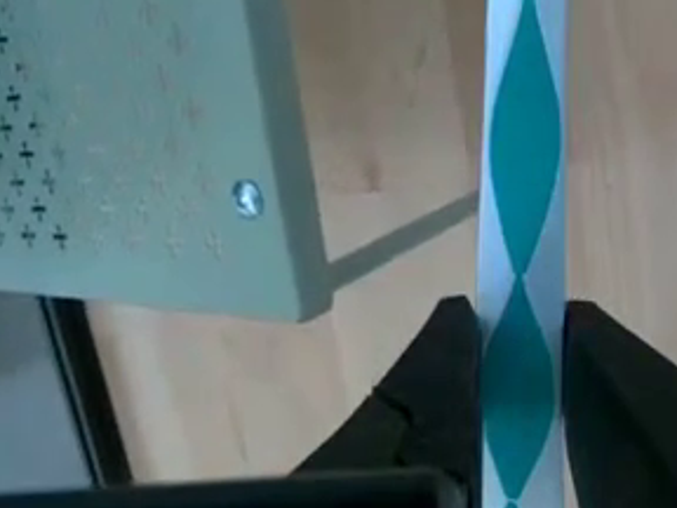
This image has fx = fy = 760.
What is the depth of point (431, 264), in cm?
34.9
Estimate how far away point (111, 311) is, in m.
0.49
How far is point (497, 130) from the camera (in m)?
0.10
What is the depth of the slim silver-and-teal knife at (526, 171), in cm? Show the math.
Real span ≈ 1.1 cm
Edges: (483, 171), (566, 171)
Span in pixels = 566 - 483 = 83 px
Distance from the camera = focal length × real span / span in pixels = 760 × 1.1 / 83 = 10.1 cm
